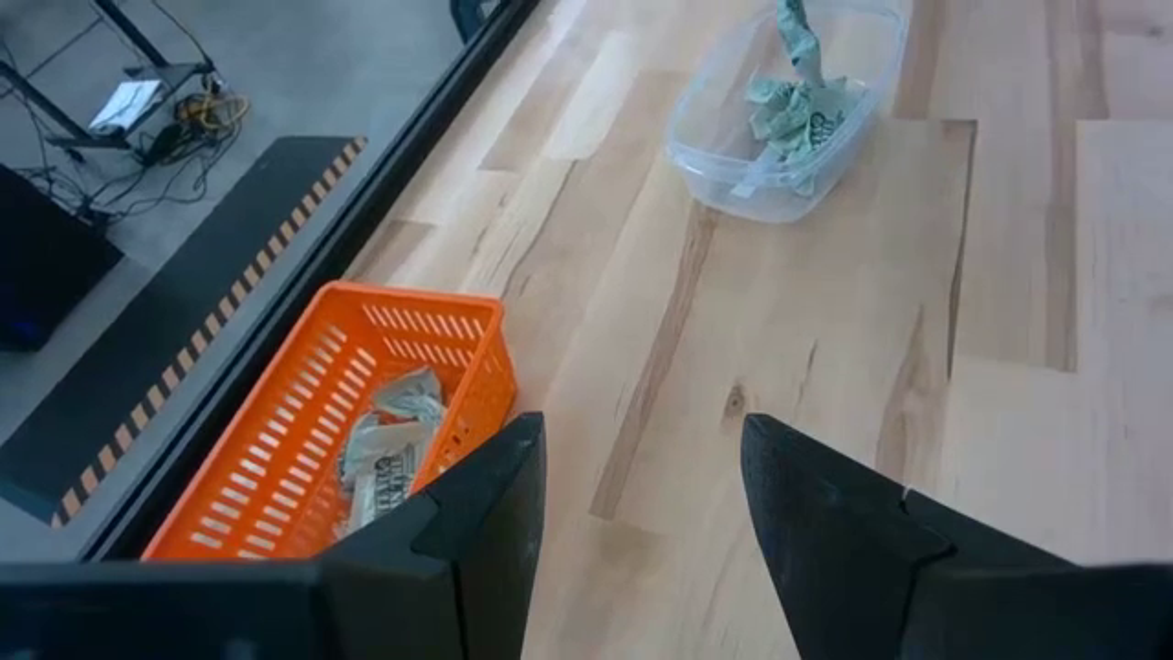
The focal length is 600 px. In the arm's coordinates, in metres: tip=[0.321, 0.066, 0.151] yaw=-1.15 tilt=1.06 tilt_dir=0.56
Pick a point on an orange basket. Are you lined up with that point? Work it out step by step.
Orange basket: at (263, 506)
Spot straight below the gripper: (714, 634)
Gap right in the picture ~ -0.203 m
Gap up in the picture ~ 0.061 m
Picture right, in the arm's axes = (cos(yaw), sin(yaw)) = (cos(-1.15), sin(-1.15)) = (0.408, -0.913)
Picture up, in the arm's axes = (-sin(yaw), cos(yaw)) = (0.913, 0.408)
Move = gap right * picture right + gap up * picture up = -0.203 * (0.408, -0.913) + 0.061 * (0.913, 0.408) = (-0.027, 0.210) m
Target = tip + move = (0.321, 0.066) + (-0.027, 0.210) = (0.294, 0.276) m
Length of the move = sqrt((-0.027)**2 + 0.210**2) = 0.212 m
Lined up (within 0.02 m)? 0.212 >= 0.02, so no
